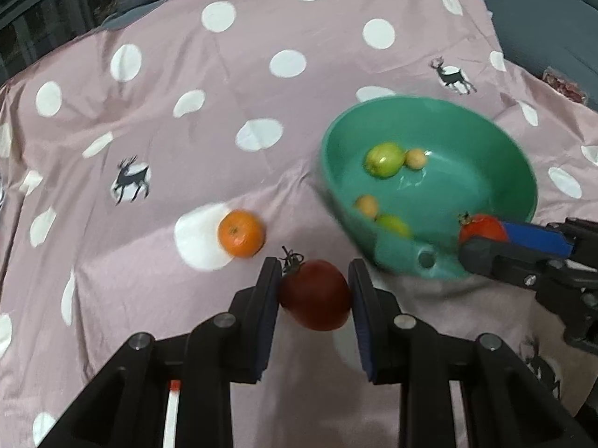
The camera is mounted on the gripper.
Which is farther out, the orange or the green bowl? Answer in a sentence.
Checking the orange against the green bowl, the farther from the camera turns out to be the orange.
The orange — how wide is it in reality? A rough figure will do. Answer in a sentence.
The width of the orange is 5 centimetres.
Which has the lower depth value, the dark red tomato or the dotted pink cloth? Answer in a sentence.
Looking at the dark red tomato and the dotted pink cloth, the camera sits closer to the dark red tomato.
